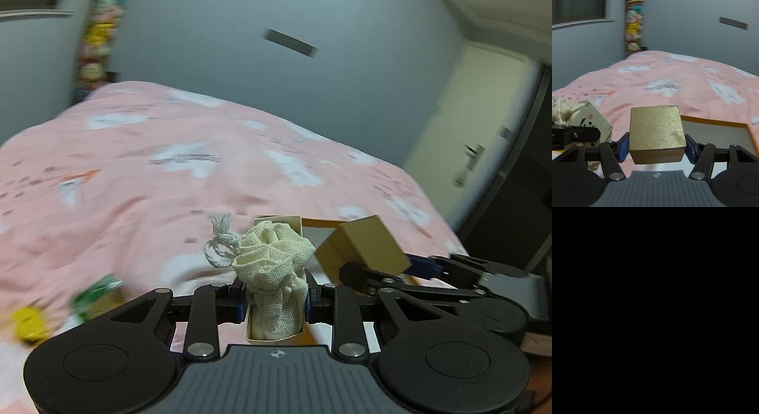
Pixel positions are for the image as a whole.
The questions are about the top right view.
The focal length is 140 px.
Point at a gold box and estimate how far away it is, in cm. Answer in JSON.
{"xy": [657, 128], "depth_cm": 13.0}
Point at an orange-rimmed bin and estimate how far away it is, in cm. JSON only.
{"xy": [715, 123], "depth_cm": 33.4}
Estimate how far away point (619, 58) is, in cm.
221.9
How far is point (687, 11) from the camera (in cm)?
173.4
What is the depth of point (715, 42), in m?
1.823
